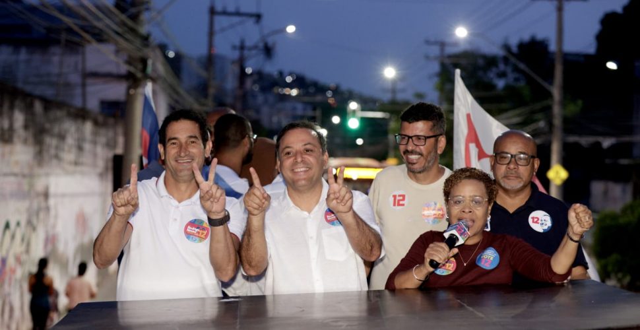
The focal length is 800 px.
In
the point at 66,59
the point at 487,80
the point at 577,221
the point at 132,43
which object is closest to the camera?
the point at 577,221

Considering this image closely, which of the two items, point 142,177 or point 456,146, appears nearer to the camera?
point 142,177

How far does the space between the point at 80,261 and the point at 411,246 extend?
481 inches

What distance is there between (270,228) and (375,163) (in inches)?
626

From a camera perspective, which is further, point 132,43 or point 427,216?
point 132,43

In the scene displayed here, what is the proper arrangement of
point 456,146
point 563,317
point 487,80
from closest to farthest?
point 563,317
point 456,146
point 487,80

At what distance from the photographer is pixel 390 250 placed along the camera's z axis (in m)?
5.27

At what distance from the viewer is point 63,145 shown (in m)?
13.9

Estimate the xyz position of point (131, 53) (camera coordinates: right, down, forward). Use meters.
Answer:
(-3.41, -2.01, 14.45)

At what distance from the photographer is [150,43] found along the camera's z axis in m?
14.8

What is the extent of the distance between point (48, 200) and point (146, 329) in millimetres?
10695

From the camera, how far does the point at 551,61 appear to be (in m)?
45.8

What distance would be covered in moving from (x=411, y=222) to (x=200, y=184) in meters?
1.70

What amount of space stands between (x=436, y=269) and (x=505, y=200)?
1.04 meters

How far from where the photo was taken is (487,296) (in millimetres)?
3838

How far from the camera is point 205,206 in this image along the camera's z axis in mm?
4145

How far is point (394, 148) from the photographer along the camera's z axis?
206 feet

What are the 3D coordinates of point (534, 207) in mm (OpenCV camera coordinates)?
(1339, 266, 4996)

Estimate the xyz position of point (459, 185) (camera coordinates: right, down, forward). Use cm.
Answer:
(78, 11, 445)

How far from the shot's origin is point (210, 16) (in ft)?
113

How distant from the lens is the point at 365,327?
318cm

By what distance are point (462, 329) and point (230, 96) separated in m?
61.6

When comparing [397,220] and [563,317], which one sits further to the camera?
[397,220]
